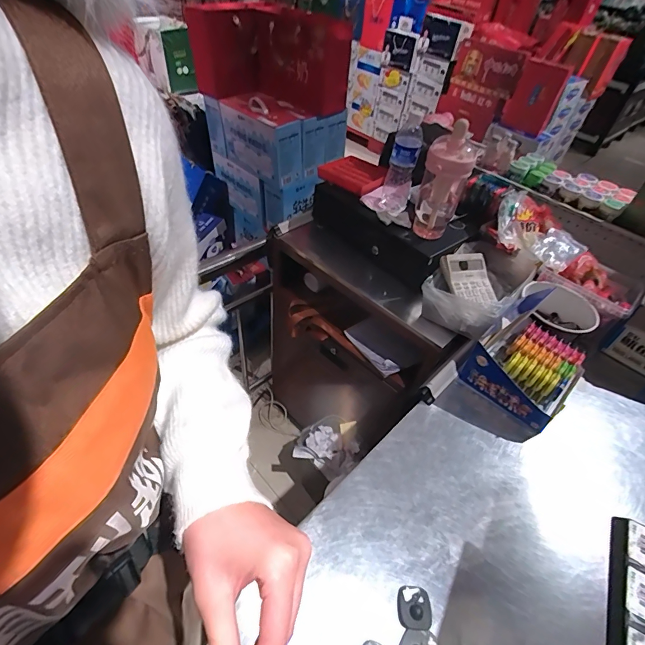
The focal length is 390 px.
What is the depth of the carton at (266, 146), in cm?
139.1
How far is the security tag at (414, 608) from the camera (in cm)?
49.1
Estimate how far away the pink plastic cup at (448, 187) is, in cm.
84.3
